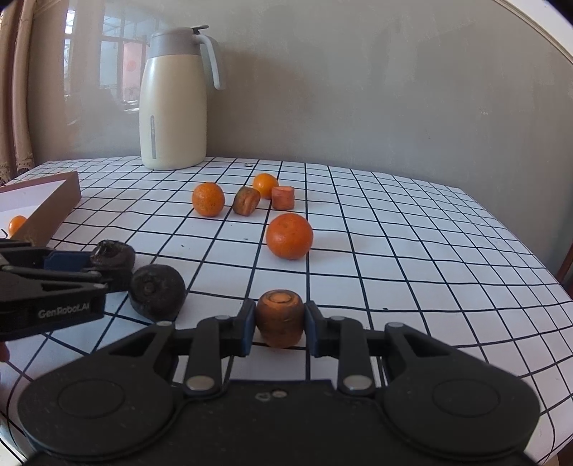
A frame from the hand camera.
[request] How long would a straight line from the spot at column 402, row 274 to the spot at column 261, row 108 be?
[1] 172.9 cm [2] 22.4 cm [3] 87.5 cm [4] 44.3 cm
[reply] [4] 44.3 cm
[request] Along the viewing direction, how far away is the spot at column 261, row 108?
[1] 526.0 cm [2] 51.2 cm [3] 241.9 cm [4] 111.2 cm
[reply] [2] 51.2 cm
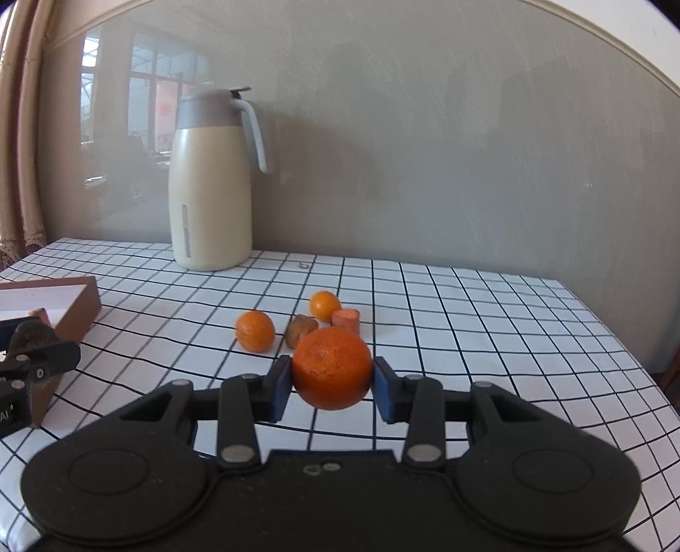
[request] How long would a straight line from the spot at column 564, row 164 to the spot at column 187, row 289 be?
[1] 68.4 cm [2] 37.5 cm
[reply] [1] 68.4 cm
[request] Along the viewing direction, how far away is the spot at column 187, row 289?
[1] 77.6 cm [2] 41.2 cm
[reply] [2] 41.2 cm
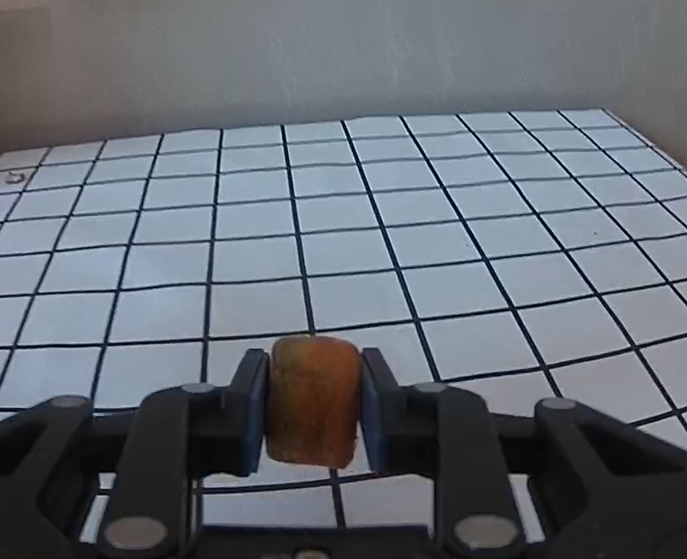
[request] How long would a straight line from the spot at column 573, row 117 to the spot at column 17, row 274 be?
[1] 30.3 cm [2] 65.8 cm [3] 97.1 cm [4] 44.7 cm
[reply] [4] 44.7 cm
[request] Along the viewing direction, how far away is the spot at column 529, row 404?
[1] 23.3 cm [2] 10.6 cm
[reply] [1] 23.3 cm
